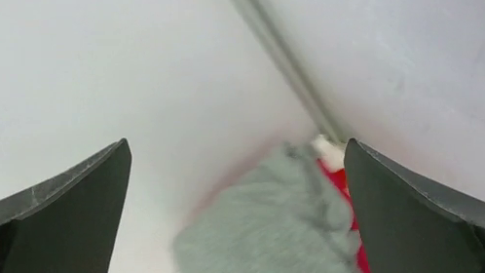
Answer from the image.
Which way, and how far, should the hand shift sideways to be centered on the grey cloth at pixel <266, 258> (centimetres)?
right: 3.3
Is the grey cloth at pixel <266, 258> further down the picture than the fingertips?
yes
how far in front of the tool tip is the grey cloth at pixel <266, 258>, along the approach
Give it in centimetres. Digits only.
7.2
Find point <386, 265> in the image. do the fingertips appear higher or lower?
higher
